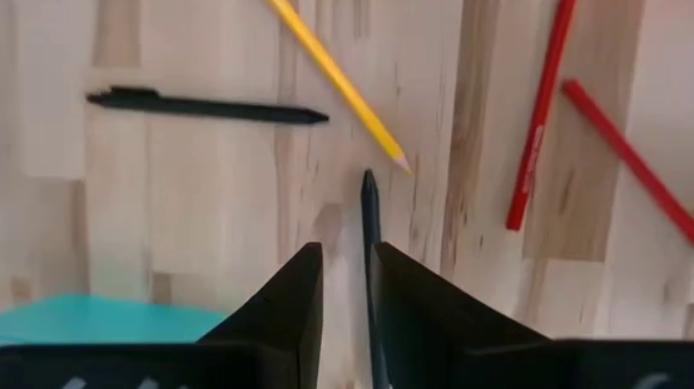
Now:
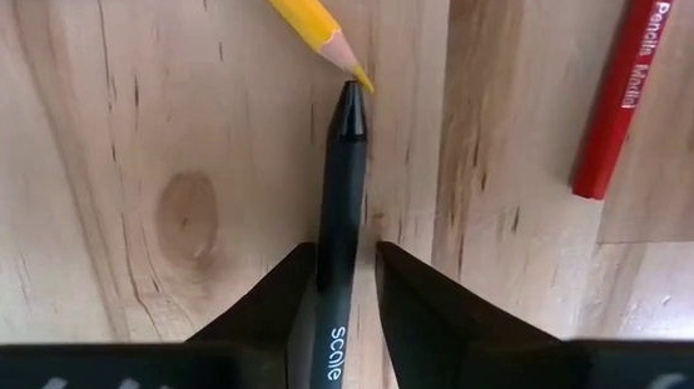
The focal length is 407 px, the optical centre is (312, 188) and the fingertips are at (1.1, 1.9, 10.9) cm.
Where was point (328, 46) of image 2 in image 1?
[399, 161]
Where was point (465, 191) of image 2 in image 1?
[457, 224]
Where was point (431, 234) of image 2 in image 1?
[440, 244]
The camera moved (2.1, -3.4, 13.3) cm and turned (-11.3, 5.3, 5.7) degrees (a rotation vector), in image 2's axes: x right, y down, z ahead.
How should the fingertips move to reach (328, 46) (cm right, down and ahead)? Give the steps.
Match in image 1: (399, 161)
Lens distortion: small, but the point shifts too little to triangulate reliably
Depth by eye: about 9.1 cm
Right of the camera = (x - centre x) * depth / focal length = (328 - 312) * 9.1 / 407 = 0.4 cm
Down from the camera = (y - centre y) * depth / focal length = (46 - 188) * 9.1 / 407 = -3.2 cm
Offset = (right, down, depth) - fingertips = (0.4, -3.2, 9.1) - (1.1, 1.9, 10.9) = (-0.7, -5.1, -1.8) cm
Is that point where the fingertips would close? no
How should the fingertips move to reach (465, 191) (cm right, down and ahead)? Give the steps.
Match in image 1: (457, 224)
Lens distortion: small
Corrected for the turn = (457, 224) rotated by (11.3, -5.3, -5.7) degrees = (415, 131)
Disparity in y = 131 - 191 = -60 px
Pixels from centre = 131 - 188 = -57 px
Depth = (focal length * move down - pixels from centre * move ahead) / disparity = (407 * (-3.4) - (-57) * 13.3) / (-60) = (-1383.8 - (-758.1)) / (-60) = -625.7 / (-60) = 10.4 cm
Right of the camera = (x - centre x) * depth / focal length = (465 - 312) * 10.4 / 407 = 3.9 cm
Down from the camera = (y - centre y) * depth / focal length = (191 - 188) * 10.4 / 407 = 0.1 cm
Offset = (right, down, depth) - fingertips = (3.9, 0.1, 10.4) - (1.1, 1.9, 10.9) = (2.8, -1.8, -0.5) cm
Is that point where the fingertips would close? no
